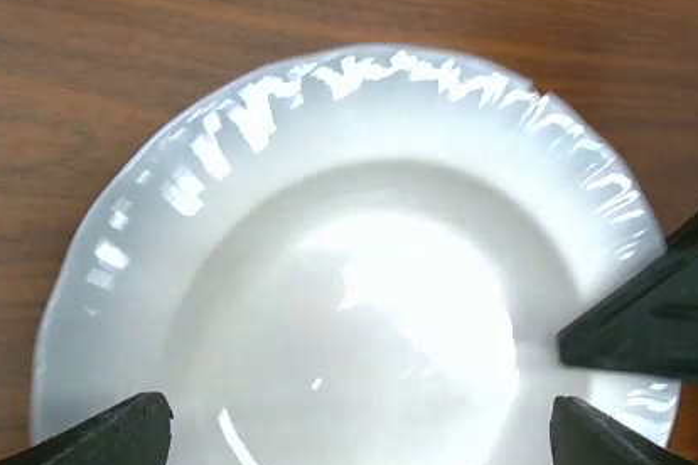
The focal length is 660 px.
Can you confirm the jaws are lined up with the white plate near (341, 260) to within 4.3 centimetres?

yes

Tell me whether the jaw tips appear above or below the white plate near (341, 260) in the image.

below

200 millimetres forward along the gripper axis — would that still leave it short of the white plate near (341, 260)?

no

